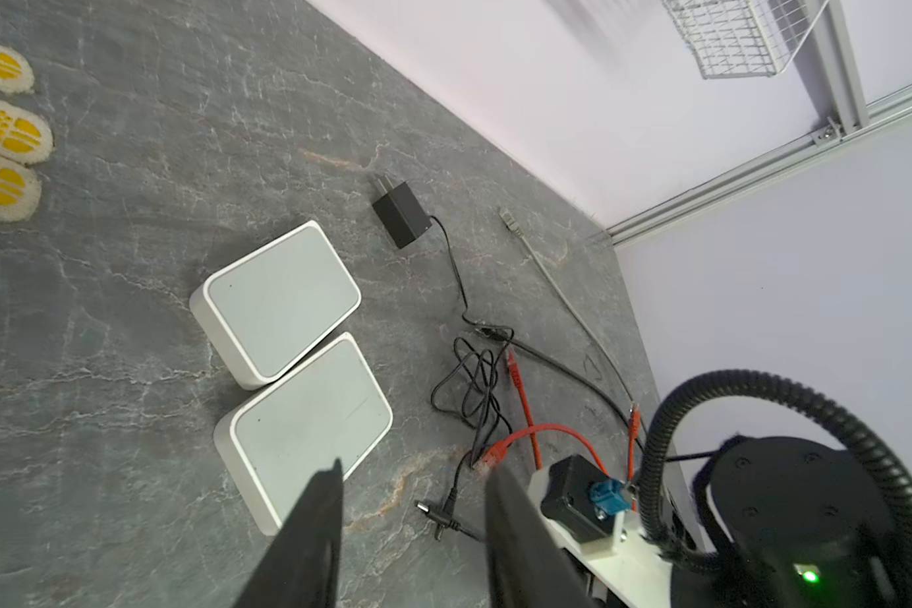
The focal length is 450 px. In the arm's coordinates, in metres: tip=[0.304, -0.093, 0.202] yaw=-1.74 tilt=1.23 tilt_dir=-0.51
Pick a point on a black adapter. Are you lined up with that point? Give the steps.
Black adapter: pixel (404, 219)
Going straight down, the gripper lands at: (122, 552)
Gap right in the picture ≈ 0.148 m
Gap up in the picture ≈ 0.241 m
Picture right, in the arm's axes = (cos(yaw), sin(yaw)) = (cos(-1.74), sin(-1.74)) = (-0.168, -0.986)
Picture up, in the arm's axes = (-sin(yaw), cos(yaw)) = (0.986, -0.168)
Move = gap right · picture right + gap up · picture up = 0.148 · (-0.168, -0.986) + 0.241 · (0.986, -0.168) = (0.213, -0.186) m
New position = tip + move = (0.304, -0.093) + (0.213, -0.186) = (0.517, -0.279) m
Length of the move = √(0.213² + (-0.186)²) = 0.283 m
Lined up (within 0.02 m)? 0.283 ≥ 0.02, so no
